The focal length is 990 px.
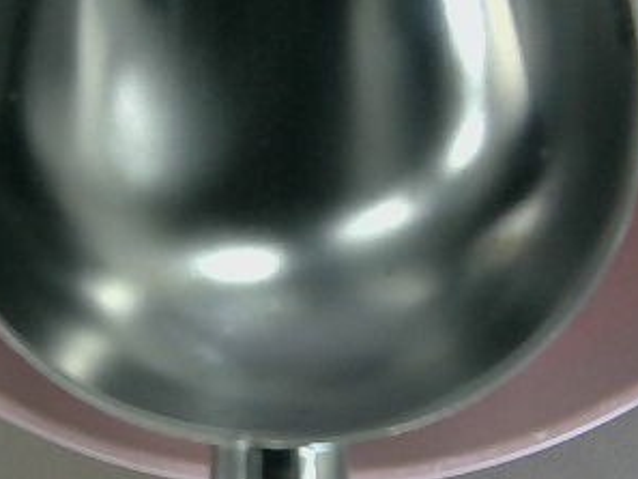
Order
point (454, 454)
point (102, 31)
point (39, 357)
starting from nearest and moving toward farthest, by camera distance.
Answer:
point (39, 357)
point (102, 31)
point (454, 454)

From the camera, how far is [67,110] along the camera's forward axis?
0.138 meters

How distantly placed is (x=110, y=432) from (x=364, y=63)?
7.2cm

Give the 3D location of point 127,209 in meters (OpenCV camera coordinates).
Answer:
(-0.026, -0.004, 0.136)

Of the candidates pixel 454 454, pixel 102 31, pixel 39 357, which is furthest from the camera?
pixel 454 454

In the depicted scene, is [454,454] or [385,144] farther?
[454,454]

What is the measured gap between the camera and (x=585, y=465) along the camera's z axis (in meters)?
0.280

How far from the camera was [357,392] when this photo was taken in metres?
0.126

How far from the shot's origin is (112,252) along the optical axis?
0.436 ft

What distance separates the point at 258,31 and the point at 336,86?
0.55 inches

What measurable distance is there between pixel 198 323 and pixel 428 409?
0.031 metres

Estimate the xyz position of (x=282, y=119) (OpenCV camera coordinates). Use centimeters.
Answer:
(-0.5, -1.7, 14.2)

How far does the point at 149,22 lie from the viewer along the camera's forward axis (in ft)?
0.469

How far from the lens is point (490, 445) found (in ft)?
0.553

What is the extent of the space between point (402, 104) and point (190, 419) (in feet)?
0.176

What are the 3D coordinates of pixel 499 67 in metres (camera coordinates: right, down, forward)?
(0.025, -0.024, 0.143)

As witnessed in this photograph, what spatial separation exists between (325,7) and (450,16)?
0.018 metres

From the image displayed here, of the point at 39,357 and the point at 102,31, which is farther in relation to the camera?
the point at 102,31

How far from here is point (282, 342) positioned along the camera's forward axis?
13.0 cm

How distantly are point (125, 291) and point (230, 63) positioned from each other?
37 millimetres

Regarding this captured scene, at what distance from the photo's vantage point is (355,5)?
145 millimetres

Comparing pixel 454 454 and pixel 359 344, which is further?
pixel 454 454

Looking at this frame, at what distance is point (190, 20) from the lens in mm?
144
